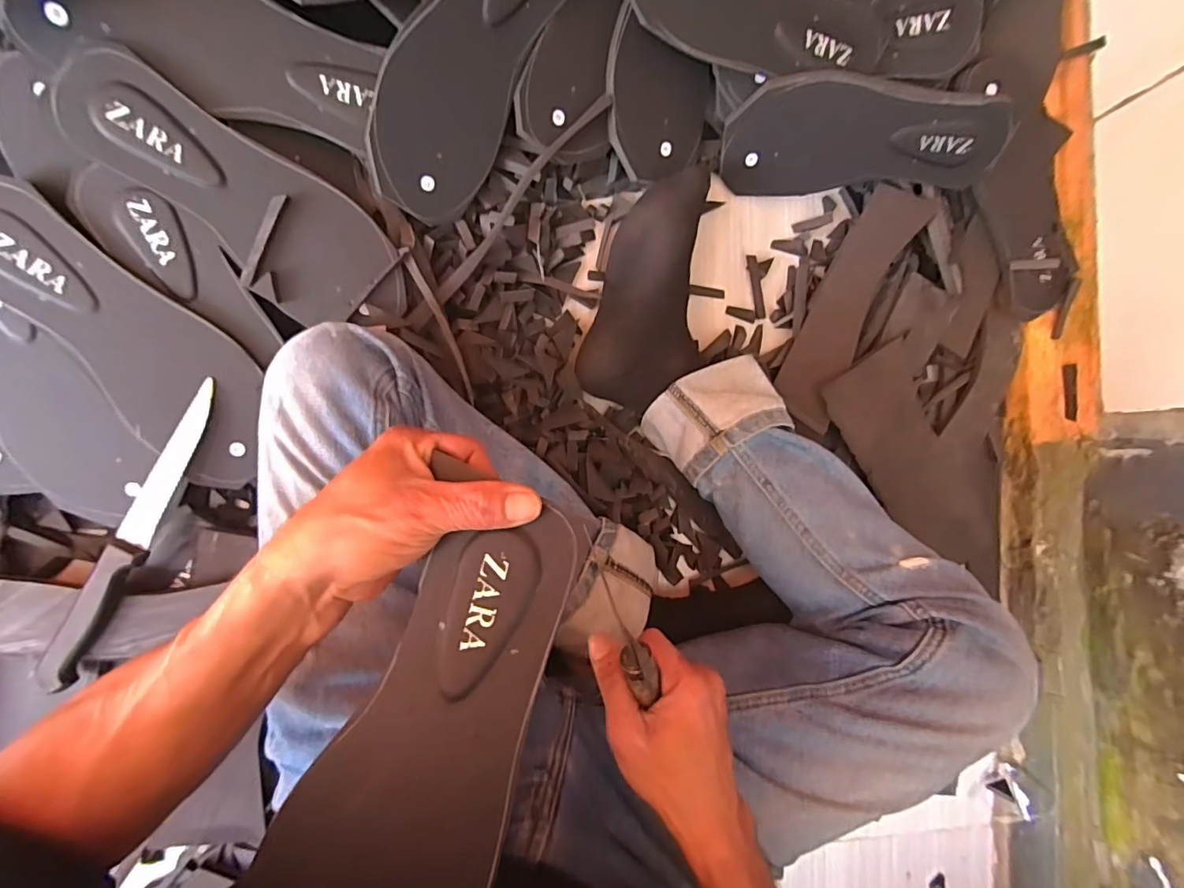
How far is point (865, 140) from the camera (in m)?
0.482
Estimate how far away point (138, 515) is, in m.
0.398
